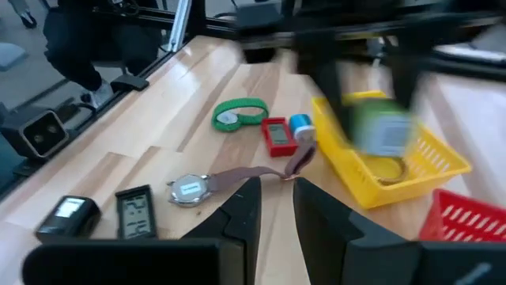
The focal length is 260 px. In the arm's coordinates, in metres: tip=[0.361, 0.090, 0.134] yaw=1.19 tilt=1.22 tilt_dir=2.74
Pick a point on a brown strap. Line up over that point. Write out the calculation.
Brown strap: pixel (207, 184)
Where the gripper would land: below the picture
Error right in the picture ≈ -0.052 m
Error up in the picture ≈ 0.112 m
Picture right, in the arm's axes = (cos(yaw), sin(yaw)) = (cos(1.19), sin(1.19)) = (0.372, 0.928)
Picture up, in the arm's axes = (-sin(yaw), cos(yaw)) = (-0.928, 0.372)
Move = error right * picture right + error up * picture up = -0.052 * (0.372, 0.928) + 0.112 * (-0.928, 0.372) = (-0.123, -0.007) m
Goal = tip + move = (0.361, 0.090) + (-0.123, -0.007) = (0.238, 0.083) m
Distance to move = sqrt((-0.123)^2 + (-0.007)^2) = 0.123 m
Already lined up (within 0.02 m)? 0.123 >= 0.02, so no
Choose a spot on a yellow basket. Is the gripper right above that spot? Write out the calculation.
Yellow basket: pixel (392, 171)
Where the gripper would land: below the picture
Error right in the picture ≈ 0.173 m
Error up in the picture ≈ 0.149 m
Picture right, in the arm's axes = (cos(yaw), sin(yaw)) = (cos(1.19), sin(1.19)) = (0.372, 0.928)
Picture up, in the arm's axes = (-sin(yaw), cos(yaw)) = (-0.928, 0.372)
Move = error right * picture right + error up * picture up = 0.173 * (0.372, 0.928) + 0.149 * (-0.928, 0.372) = (-0.074, 0.216) m
Goal = tip + move = (0.361, 0.090) + (-0.074, 0.216) = (0.287, 0.306) m
Distance to move = sqrt((-0.074)^2 + 0.216^2) = 0.228 m
Lined up (within 0.02 m)? 0.228 >= 0.02, so no
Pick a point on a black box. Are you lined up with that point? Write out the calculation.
Black box: pixel (69, 215)
Where the gripper would land: below the picture
Error right in the picture ≈ -0.163 m
Error up in the picture ≈ 0.054 m
Picture right, in the arm's axes = (cos(yaw), sin(yaw)) = (cos(1.19), sin(1.19)) = (0.372, 0.928)
Picture up, in the arm's axes = (-sin(yaw), cos(yaw)) = (-0.928, 0.372)
Move = error right * picture right + error up * picture up = -0.163 * (0.372, 0.928) + 0.054 * (-0.928, 0.372) = (-0.111, -0.131) m
Goal = tip + move = (0.361, 0.090) + (-0.111, -0.131) = (0.250, -0.041) m
Distance to move = sqrt((-0.111)^2 + (-0.131)^2) = 0.172 m
Lined up (within 0.02 m)? 0.172 >= 0.02, so no
